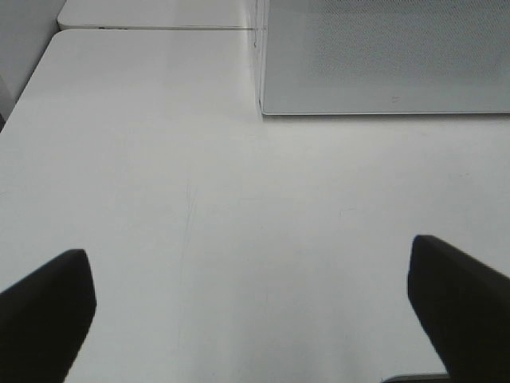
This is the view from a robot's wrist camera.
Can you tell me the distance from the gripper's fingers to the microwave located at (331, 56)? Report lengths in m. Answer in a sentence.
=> The distance separating the microwave located at (331, 56) from the fingertips is 0.396 m.
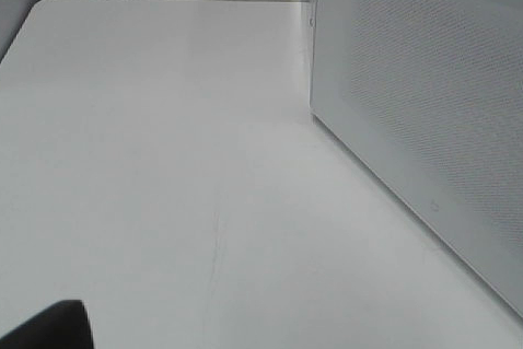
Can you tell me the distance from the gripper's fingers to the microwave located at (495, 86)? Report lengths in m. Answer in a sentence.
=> The distance separating the microwave located at (495, 86) from the fingertips is 0.265 m.
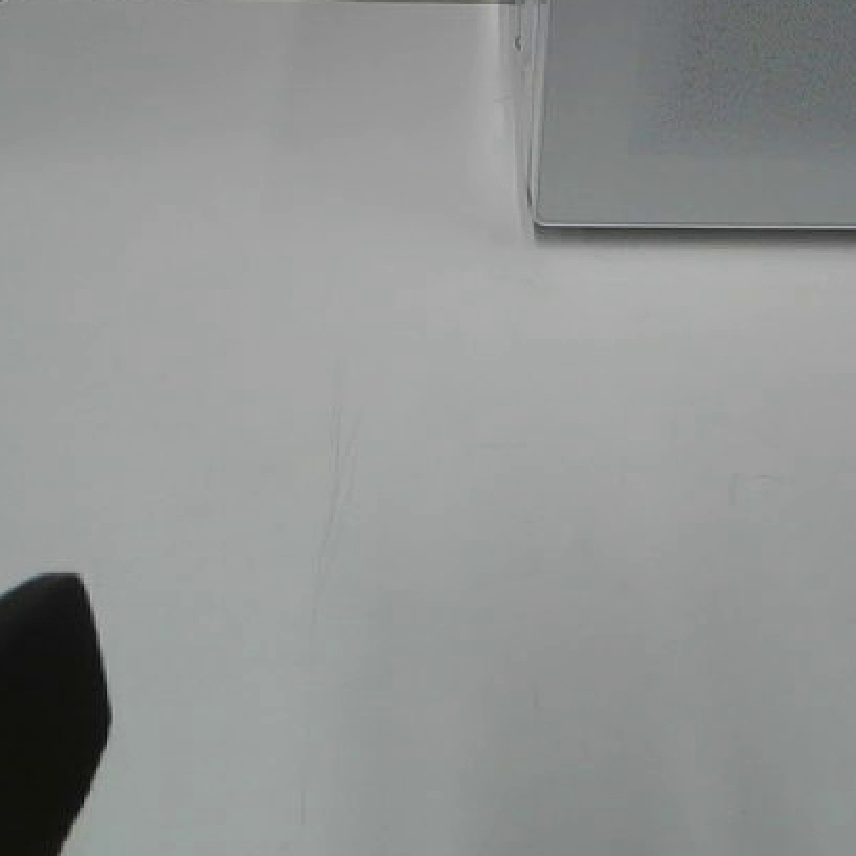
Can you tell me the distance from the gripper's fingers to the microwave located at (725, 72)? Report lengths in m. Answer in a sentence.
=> The distance separating the microwave located at (725, 72) from the fingertips is 0.403 m.
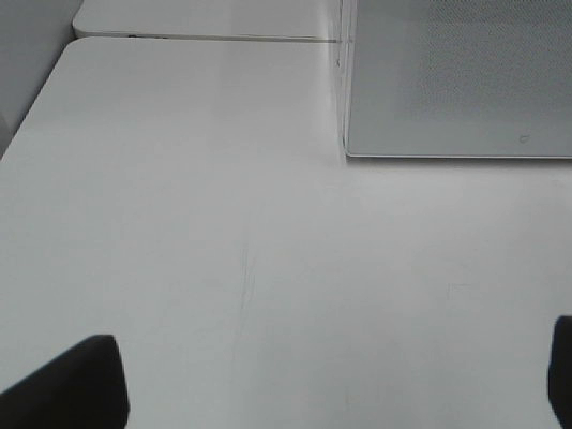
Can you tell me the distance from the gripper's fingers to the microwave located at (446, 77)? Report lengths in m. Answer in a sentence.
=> The distance separating the microwave located at (446, 77) from the fingertips is 0.403 m.
